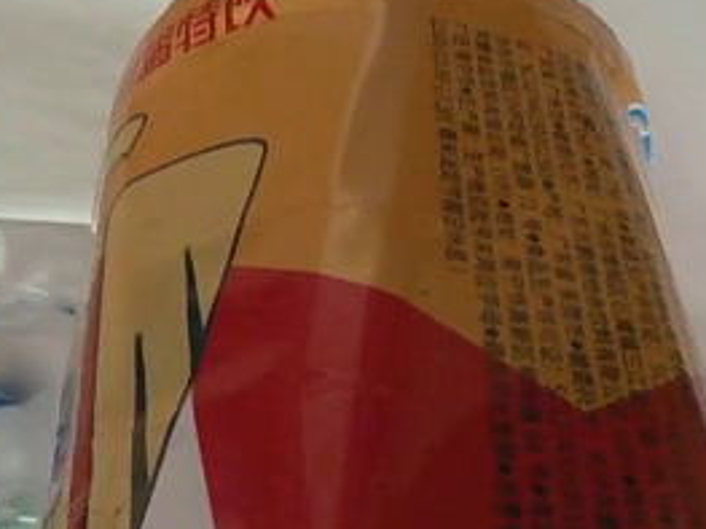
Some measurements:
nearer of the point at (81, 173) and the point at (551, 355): point at (551, 355)
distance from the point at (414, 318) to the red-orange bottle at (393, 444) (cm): 1.0
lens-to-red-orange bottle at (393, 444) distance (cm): 6.9
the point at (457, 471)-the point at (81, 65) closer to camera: point at (457, 471)
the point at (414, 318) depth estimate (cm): 7.6
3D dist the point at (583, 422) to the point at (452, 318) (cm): 1.2
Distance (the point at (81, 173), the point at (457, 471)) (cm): 20.7
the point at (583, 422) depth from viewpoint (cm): 7.4
